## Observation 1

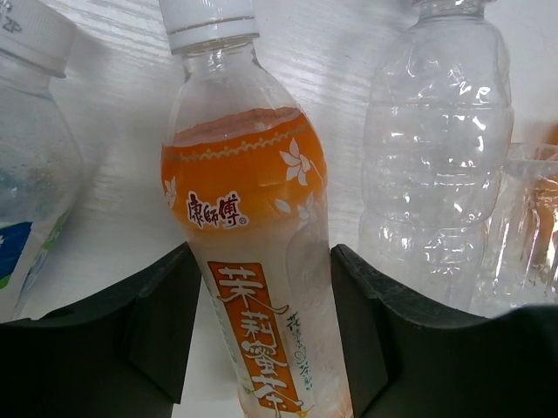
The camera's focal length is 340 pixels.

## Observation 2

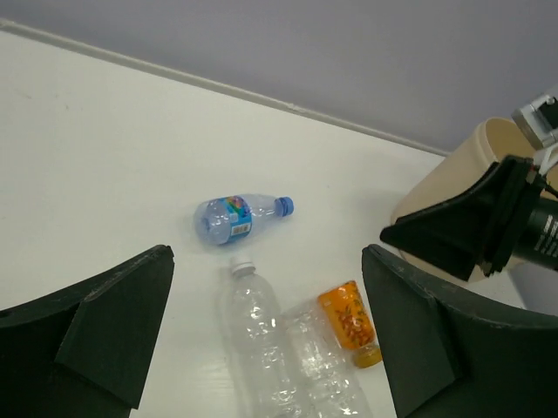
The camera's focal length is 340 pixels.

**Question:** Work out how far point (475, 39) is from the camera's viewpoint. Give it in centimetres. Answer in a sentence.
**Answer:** From the viewpoint of this photo, point (475, 39) is 69.2 centimetres away.

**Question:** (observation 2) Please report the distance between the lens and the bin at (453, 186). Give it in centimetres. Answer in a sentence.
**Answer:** The distance between the lens and the bin at (453, 186) is 54.7 centimetres.

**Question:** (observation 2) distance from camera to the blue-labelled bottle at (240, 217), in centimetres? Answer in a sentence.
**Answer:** The camera is separated from the blue-labelled bottle at (240, 217) by 47.2 centimetres.

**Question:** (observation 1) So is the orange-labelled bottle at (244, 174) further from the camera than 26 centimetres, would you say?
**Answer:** no

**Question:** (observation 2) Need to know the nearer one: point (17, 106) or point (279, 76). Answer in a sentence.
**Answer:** Between point (17, 106) and point (279, 76), the one closer to the camera is point (17, 106).

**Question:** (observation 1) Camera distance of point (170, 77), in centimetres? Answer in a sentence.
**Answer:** Relative to the camera, point (170, 77) sits at a depth of 15.0 centimetres.

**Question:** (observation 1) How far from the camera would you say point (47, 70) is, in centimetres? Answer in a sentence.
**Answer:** The estimated depth of point (47, 70) from the camera is 10.5 centimetres.

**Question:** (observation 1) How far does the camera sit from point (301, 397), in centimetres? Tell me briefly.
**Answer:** Along the camera's viewing axis, point (301, 397) is 14.5 centimetres out.

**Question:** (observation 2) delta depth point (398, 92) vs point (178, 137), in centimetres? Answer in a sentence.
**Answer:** From the viewpoint, point (398, 92) is farther than point (178, 137) by approximately 20.5 centimetres.

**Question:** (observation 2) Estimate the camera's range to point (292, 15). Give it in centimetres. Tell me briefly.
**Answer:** Point (292, 15) has a depth from the camera of 62.2 centimetres.

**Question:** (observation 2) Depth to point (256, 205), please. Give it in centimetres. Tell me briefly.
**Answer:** By my estimate, point (256, 205) is 53.4 centimetres from the camera.

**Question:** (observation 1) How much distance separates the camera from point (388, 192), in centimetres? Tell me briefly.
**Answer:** Measured from the camera, point (388, 192) is 17.3 centimetres away.

